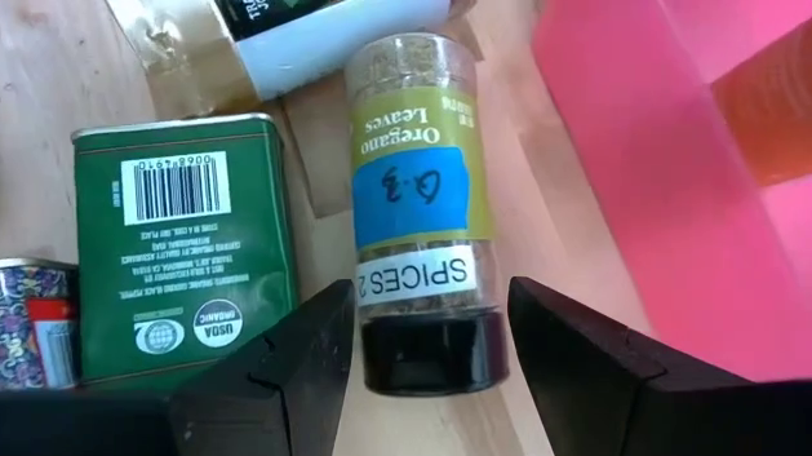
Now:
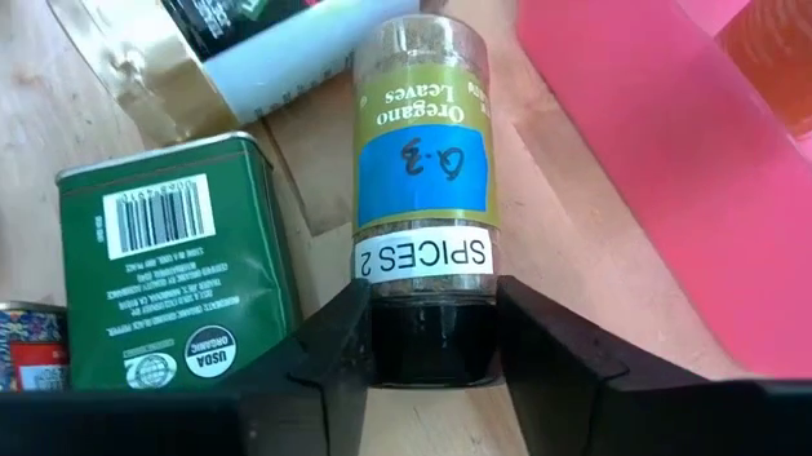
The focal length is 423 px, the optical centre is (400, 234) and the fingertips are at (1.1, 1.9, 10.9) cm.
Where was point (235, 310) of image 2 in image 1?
[244, 287]
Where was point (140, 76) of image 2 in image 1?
[173, 48]
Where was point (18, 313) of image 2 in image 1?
[33, 269]
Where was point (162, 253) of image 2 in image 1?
[177, 225]
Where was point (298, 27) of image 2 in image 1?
[330, 19]
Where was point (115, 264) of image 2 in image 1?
[130, 230]
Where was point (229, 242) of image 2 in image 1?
[243, 221]
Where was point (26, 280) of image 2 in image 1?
[23, 227]
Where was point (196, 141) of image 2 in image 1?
[218, 117]
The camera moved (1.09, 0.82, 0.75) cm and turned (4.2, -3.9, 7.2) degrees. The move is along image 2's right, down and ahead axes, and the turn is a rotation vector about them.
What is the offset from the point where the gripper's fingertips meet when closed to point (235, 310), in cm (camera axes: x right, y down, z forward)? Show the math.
Same point in image 1: (244, 287)
Lens distortion: small
Without the rotation = (244, 287) rotated by (-4.2, 3.9, -7.2) degrees = (284, 335)
Shift in x = 284 − 235 = 49 px
Pixels from centre = 284 − 400 = -116 px
Depth = (focal length × move right − pixels from centre × move ahead) / shift = (423 × 1.09 − (-116) × 0.75) / 49 = (461.07 − (-87)) / 49 = 548.07 / 49 = 11.2 cm
Right of the camera = (x − centre x) × depth / focal length = (235 − 400) × 11.2 / 423 = -4.4 cm
Down from the camera = (y − centre y) × depth / focal length = (310 − 234) × 11.2 / 423 = 2.0 cm
From the fingertips = (right, down, depth) − fingertips = (-4.4, 2.0, 11.2) − (1.1, 1.9, 10.9) = (-5.5, 0.1, 0.3) cm
If I closed now, would that point be between the fingertips? no
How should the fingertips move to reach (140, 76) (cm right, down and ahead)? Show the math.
Same point in image 1: (173, 48)
Lens distortion: small
Without the rotation = (173, 48) rotated by (-4.2, 3.9, -7.2) degrees = (196, 115)
Shift in x = 196 − 140 = 56 px
Pixels from centre = 196 − 400 = -204 px
Depth = (focal length × move right − pixels from centre × move ahead) / shift = (423 × 1.09 − (-204) × 0.75) / 56 = (461.07 − (-153)) / 56 = 614.07 / 56 = 11.0 cm
Right of the camera = (x − centre x) × depth / focal length = (140 − 400) × 11.0 / 423 = -6.8 cm
Down from the camera = (y − centre y) × depth / focal length = (76 − 234) × 11.0 / 423 = -4.1 cm
From the fingertips = (right, down, depth) − fingertips = (-6.8, -4.1, 11.0) − (1.1, 1.9, 10.9) = (-7.9, -6.0, 0.1) cm
If I closed now, would that point be between the fingertips? no
